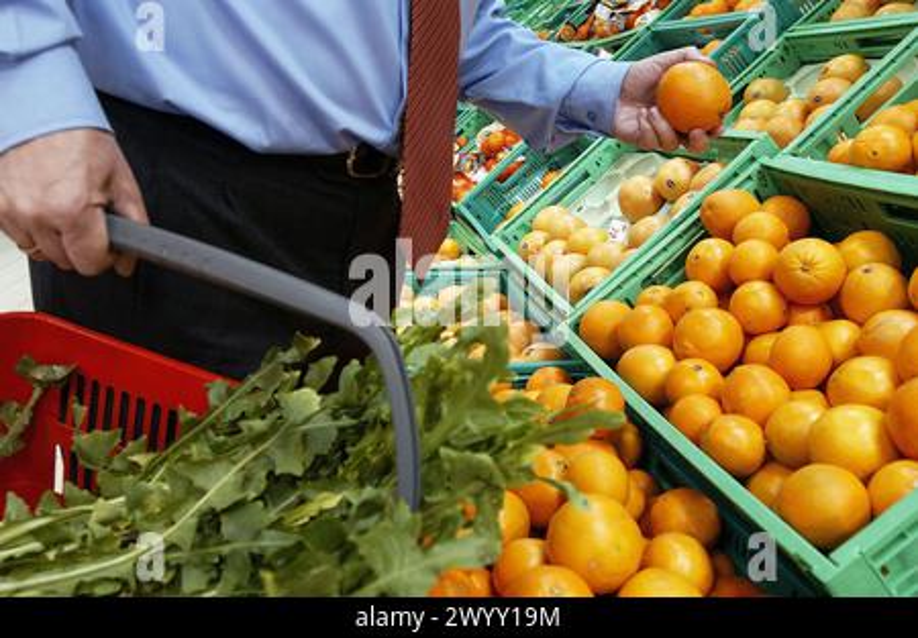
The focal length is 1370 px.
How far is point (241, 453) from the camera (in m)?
0.994
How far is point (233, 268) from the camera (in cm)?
85.3
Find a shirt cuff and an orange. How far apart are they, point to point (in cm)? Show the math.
Shirt cuff: at (594, 98), depth: about 147.7 cm
Orange: at (596, 543), depth: about 96.3 cm
Offset across the image: about 39.8 cm
Depth offset = 147.7 - 96.3 = 51.4 cm
Total distance = sqrt(offset across the image^2 + depth offset^2) = sqrt(39.8^2 + 51.4^2) = 65.0 cm
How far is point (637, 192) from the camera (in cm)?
187.1
